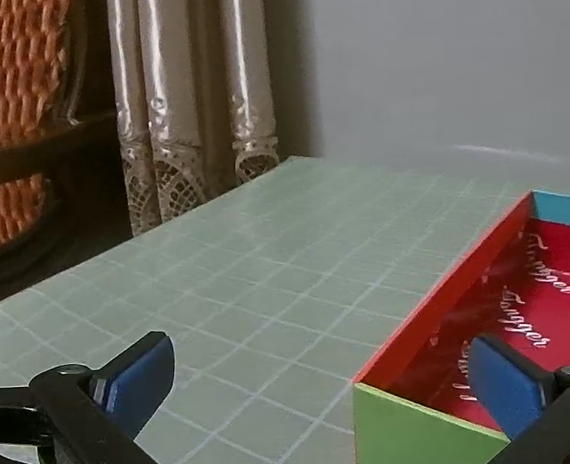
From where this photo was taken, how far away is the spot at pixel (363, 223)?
about 0.498 metres
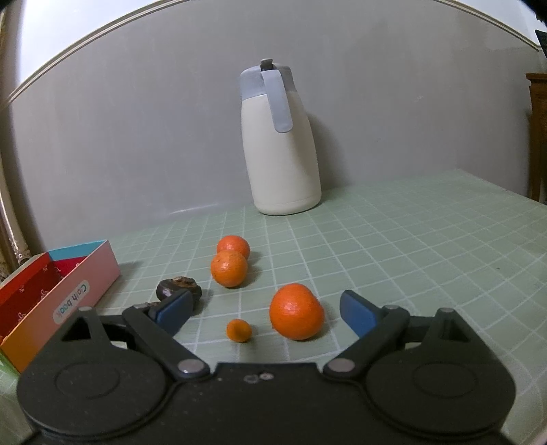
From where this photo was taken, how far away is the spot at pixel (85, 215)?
about 0.586 metres
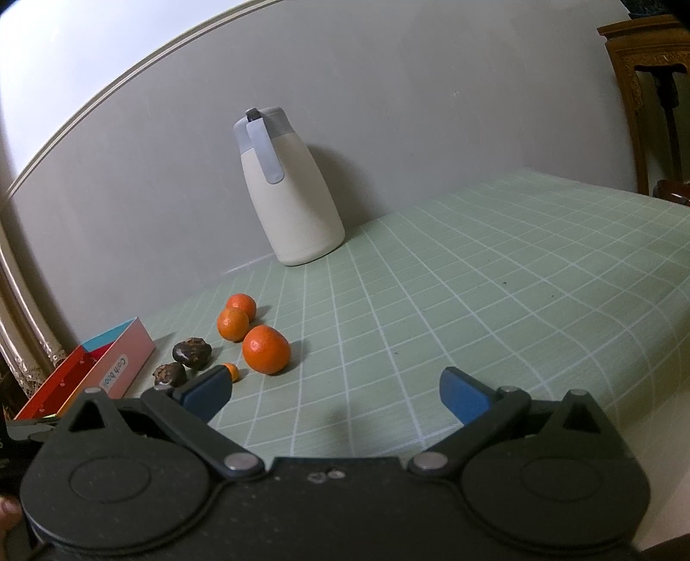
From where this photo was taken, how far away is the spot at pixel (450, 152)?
about 0.607 metres
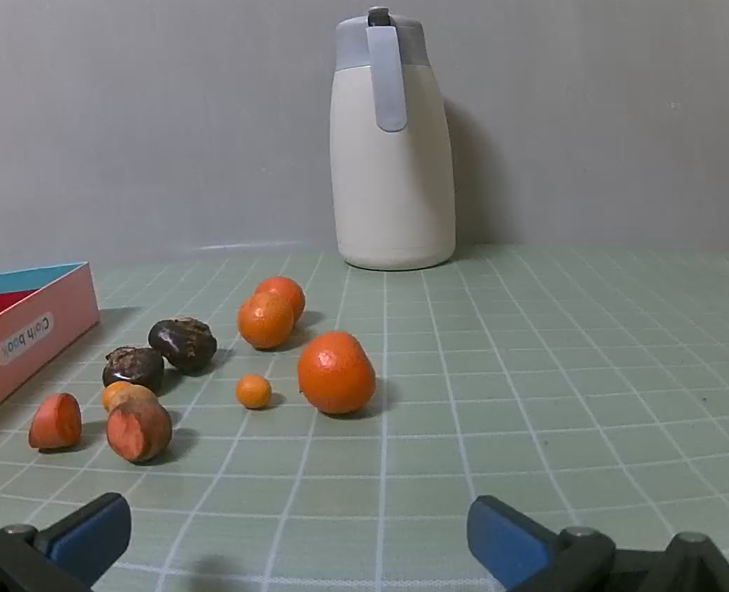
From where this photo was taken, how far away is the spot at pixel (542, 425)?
about 0.256 metres
